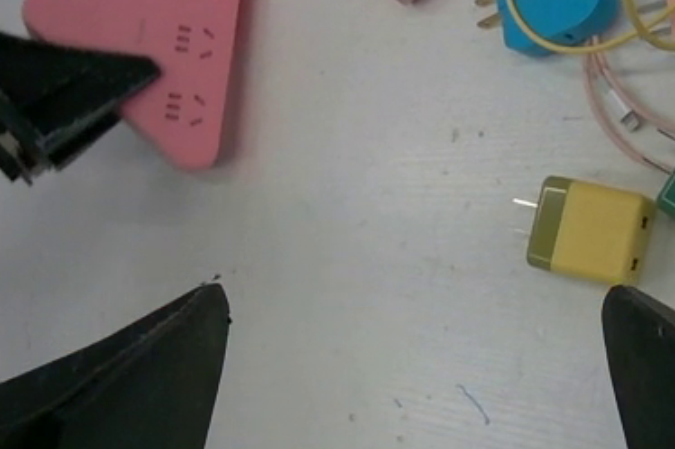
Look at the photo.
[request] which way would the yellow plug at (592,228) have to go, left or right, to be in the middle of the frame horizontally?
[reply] left
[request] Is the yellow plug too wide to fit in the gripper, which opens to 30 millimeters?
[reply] yes
